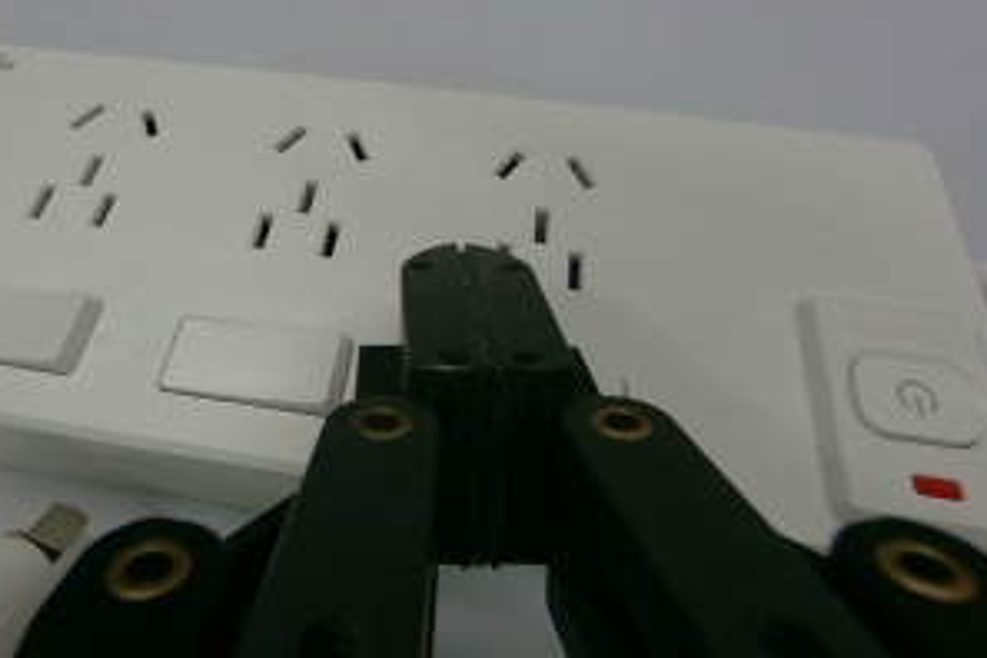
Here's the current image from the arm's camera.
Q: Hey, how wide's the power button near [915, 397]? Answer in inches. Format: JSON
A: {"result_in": 0.7}
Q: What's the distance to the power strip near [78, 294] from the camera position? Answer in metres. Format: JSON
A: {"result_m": 0.122}
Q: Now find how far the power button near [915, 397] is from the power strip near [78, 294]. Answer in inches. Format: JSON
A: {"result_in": 5.3}
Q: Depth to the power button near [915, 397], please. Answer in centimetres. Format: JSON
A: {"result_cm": 11.0}
